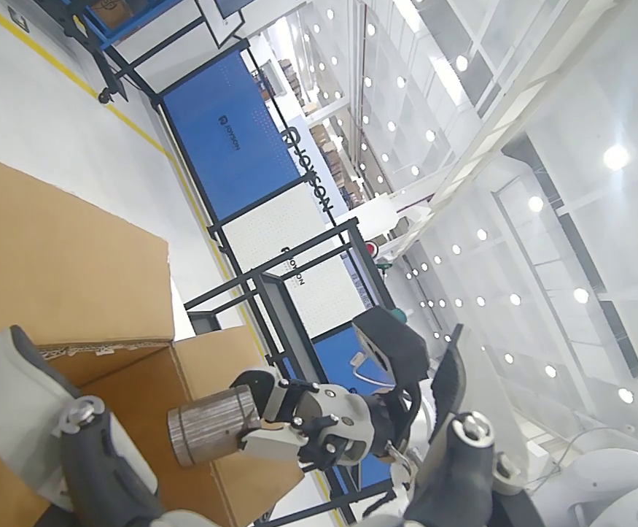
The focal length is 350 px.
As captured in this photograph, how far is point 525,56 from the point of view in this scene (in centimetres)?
417.0

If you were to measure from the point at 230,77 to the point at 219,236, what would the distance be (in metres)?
1.503

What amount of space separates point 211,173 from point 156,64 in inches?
41.88

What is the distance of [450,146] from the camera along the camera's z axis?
5452mm

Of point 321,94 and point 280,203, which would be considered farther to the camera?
point 321,94

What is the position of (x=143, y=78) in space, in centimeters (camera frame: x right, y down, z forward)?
(-163.6, -172.9, 330.6)

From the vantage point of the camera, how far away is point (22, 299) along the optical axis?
0.659ft

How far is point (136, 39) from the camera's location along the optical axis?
9.632 feet

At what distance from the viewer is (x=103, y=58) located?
248.0 cm

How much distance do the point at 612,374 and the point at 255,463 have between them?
20.096ft

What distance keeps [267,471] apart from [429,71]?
560.6 cm

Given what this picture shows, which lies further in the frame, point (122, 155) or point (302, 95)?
point (302, 95)

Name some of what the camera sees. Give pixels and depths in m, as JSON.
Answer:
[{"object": "cylinder", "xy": [205, 428], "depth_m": 0.257}]

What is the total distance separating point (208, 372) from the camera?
1.343 ft

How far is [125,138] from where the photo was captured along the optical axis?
8.169 feet

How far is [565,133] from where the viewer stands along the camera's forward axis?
4.561 meters

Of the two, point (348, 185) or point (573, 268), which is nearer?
point (573, 268)

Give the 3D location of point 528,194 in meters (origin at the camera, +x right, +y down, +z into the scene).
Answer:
(2.835, -0.919, 5.082)
